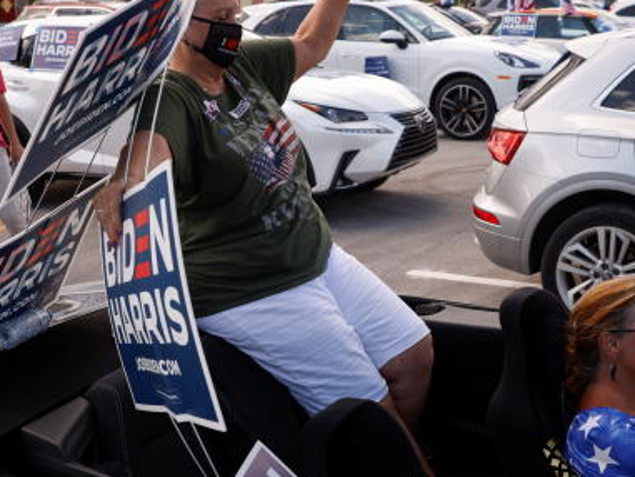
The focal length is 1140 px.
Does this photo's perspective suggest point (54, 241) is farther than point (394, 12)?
No

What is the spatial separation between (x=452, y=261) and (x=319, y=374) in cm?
503

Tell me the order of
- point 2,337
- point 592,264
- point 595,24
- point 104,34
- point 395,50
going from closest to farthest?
point 104,34
point 2,337
point 592,264
point 395,50
point 595,24

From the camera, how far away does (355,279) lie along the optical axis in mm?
3142

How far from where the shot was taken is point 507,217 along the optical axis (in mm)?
6130

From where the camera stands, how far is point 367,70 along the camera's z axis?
13113mm

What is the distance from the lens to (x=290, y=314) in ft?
9.52

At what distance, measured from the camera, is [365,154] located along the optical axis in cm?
910

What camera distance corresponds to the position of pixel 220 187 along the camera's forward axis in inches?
113

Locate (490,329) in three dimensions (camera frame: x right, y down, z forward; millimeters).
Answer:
(482, 252, 3141)

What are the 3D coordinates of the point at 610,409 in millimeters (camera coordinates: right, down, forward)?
(647, 376, 2456)

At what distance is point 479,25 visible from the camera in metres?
20.7

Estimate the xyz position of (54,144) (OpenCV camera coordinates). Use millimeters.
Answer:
(-516, -184, 2359)

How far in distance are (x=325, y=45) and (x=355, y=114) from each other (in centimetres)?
576

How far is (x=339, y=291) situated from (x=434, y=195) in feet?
23.0

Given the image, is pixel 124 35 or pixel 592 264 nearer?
pixel 124 35

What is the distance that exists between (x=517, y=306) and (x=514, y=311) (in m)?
0.03

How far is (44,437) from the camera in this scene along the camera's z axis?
2.43 meters

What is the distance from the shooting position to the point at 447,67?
42.3 feet

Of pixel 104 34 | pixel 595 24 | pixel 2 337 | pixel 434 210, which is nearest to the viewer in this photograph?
pixel 104 34

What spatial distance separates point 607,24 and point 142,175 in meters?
17.2

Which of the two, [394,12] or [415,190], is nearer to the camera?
[415,190]

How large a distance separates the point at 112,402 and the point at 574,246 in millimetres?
3848
